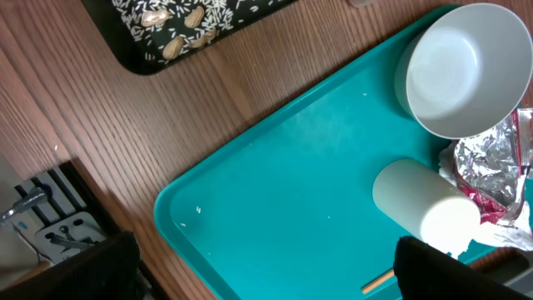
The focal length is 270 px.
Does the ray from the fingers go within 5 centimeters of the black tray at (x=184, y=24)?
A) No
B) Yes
A) No
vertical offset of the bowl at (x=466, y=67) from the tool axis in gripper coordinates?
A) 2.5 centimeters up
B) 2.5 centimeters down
A) 2.5 centimeters up
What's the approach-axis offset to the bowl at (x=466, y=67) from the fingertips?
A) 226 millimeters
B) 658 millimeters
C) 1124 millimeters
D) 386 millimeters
A) 226 millimeters
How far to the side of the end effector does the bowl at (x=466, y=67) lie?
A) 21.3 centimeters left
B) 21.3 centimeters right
B) 21.3 centimeters right
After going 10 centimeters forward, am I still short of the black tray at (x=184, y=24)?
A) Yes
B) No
A) Yes
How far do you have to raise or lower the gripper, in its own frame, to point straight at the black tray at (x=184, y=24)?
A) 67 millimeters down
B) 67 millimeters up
B) 67 millimeters up
